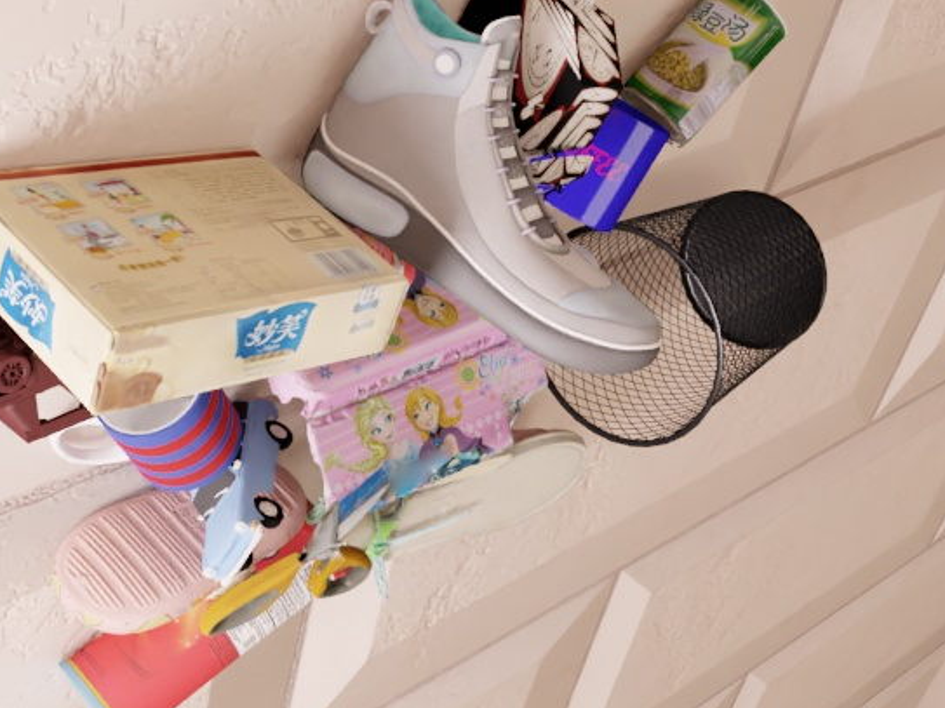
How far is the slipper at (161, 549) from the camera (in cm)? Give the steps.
Edge pixels: (58, 594), (305, 496)
True size across the view: about 18.7 cm
Size in pixels = sqrt((305 - 58)^2 + (594 - 496)^2) = 266 px
Focal length: about 1600 px
Distance = focal length * true size / size in pixels = 1600 * 18.7 / 266 = 112.5 cm
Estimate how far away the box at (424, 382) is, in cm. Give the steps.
Edge pixels: (318, 468), (544, 362)
True size across the view: about 17.4 cm
Size in pixels = sqrt((544 - 318)^2 + (468 - 362)^2) = 250 px
Distance = focal length * true size / size in pixels = 1600 * 17.4 / 250 = 111.4 cm
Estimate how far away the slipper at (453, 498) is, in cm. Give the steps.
Edge pixels: (371, 555), (586, 446)
True size across the view: about 20.4 cm
Size in pixels = sqrt((586 - 371)^2 + (555 - 446)^2) = 241 px
Distance = focal length * true size / size in pixels = 1600 * 20.4 / 241 = 135.4 cm
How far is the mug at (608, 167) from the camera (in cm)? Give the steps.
Edge pixels: (647, 117), (570, 220)
True size across the view: about 9.6 cm
Size in pixels = sqrt((647 - 570)^2 + (220 - 117)^2) = 129 px
Distance = focal length * true size / size in pixels = 1600 * 9.6 / 129 = 119.1 cm
